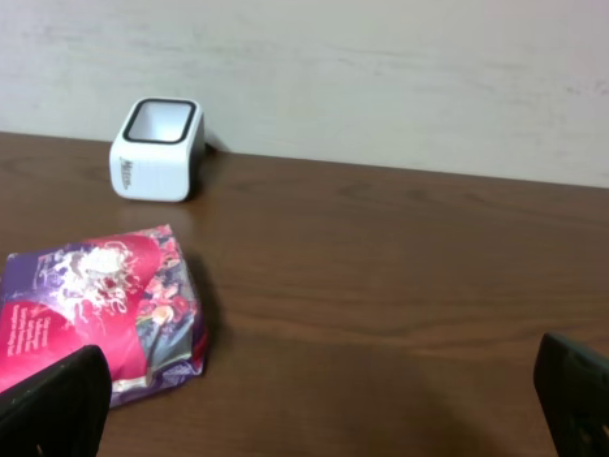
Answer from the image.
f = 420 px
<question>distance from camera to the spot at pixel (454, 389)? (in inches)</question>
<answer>11.5 in</answer>
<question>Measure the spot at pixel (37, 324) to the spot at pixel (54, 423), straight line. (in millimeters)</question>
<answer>200 mm</answer>
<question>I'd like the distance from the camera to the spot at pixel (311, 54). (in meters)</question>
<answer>0.544 m</answer>
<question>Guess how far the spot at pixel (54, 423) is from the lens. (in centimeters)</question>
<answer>7.8 cm</answer>
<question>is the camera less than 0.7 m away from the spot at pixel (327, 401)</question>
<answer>yep</answer>
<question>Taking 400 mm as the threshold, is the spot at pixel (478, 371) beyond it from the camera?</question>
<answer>nope</answer>
